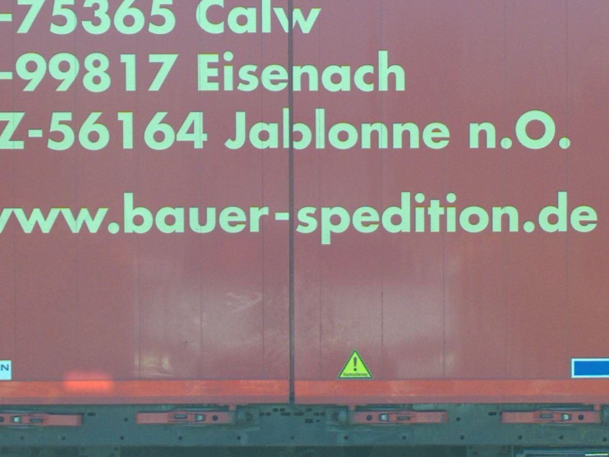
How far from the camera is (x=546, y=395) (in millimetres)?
6311

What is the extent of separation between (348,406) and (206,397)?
46cm

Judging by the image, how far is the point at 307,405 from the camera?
6345 mm

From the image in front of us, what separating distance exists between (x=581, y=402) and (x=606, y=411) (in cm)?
12

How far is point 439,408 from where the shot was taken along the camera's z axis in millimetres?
6294

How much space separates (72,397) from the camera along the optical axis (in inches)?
248

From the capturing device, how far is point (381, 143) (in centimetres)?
649

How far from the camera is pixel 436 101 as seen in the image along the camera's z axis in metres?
6.43

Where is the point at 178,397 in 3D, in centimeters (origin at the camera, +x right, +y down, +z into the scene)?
(-41, 54, 632)

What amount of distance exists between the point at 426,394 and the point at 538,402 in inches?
14.3

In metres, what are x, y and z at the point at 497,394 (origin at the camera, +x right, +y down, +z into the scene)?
(0.62, 0.53, 6.28)

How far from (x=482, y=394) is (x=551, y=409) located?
229mm

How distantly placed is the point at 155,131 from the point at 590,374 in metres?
1.67

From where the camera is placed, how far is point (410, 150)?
6463 millimetres

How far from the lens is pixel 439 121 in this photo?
6.36m

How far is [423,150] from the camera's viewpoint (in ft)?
21.3

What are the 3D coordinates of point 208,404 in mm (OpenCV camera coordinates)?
(-310, 566, 6348)

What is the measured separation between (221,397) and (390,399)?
0.55m
